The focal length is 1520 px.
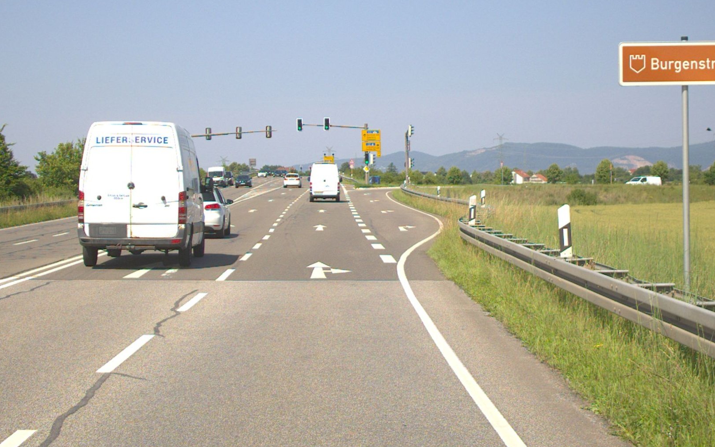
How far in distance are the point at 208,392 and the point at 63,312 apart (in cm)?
710

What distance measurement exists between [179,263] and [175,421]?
19.0 metres

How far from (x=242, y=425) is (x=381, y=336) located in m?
5.90

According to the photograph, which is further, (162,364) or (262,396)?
(162,364)

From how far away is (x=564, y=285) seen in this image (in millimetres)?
16756

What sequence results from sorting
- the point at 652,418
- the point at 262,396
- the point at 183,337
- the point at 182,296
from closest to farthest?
the point at 652,418, the point at 262,396, the point at 183,337, the point at 182,296

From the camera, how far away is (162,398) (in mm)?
10996

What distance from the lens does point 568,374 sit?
12717mm

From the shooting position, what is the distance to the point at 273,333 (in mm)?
15968

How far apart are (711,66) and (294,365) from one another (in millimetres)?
4801

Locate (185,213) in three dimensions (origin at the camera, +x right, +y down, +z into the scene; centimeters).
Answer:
(-298, -18, 2622)

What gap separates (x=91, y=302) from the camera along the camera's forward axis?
19.7 meters

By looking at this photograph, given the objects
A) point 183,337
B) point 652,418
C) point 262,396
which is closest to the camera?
point 652,418

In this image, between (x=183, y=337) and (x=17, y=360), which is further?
(x=183, y=337)

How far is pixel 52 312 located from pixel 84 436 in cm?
906

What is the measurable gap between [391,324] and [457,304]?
2.84 meters

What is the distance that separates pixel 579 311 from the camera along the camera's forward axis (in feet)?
51.8

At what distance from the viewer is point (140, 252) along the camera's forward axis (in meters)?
27.1

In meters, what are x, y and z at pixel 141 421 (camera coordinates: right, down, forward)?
(-1.42, 1.29, 9.97)

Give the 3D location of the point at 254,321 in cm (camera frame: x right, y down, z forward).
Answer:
(-116, 110, 1717)

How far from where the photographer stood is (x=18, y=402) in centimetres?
1077

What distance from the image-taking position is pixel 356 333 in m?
15.9

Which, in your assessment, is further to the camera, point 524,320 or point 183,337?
point 524,320
